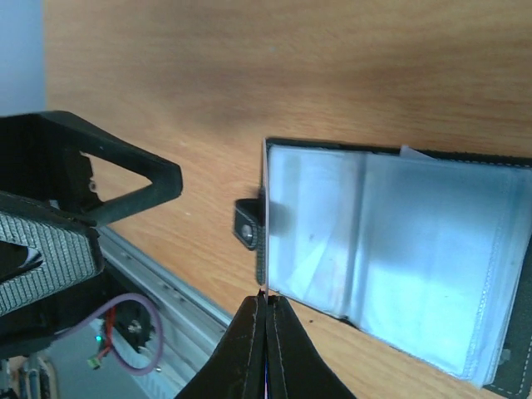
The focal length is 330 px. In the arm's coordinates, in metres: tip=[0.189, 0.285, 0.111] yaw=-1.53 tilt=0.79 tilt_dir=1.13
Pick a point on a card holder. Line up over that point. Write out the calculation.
Card holder: at (507, 384)
Spot straight below the gripper: (388, 249)
Error right in the image ~ 0.051 m
Error up in the image ~ -0.051 m
Image right, in the arm's axes = (cos(yaw), sin(yaw)) = (cos(-1.53), sin(-1.53)) = (0.041, -0.999)
Image up, in the arm's axes = (-sin(yaw), cos(yaw)) = (0.999, 0.041)
Move = error right * image right + error up * image up = 0.051 * (0.041, -0.999) + (-0.051) * (0.999, 0.041) = (-0.049, -0.053) m
Goal = tip + move = (0.189, 0.285) + (-0.049, -0.053) = (0.140, 0.232) m
Length of the move = sqrt((-0.049)**2 + (-0.053)**2) = 0.072 m
Already lined up (within 0.02 m)? 0.072 >= 0.02, so no
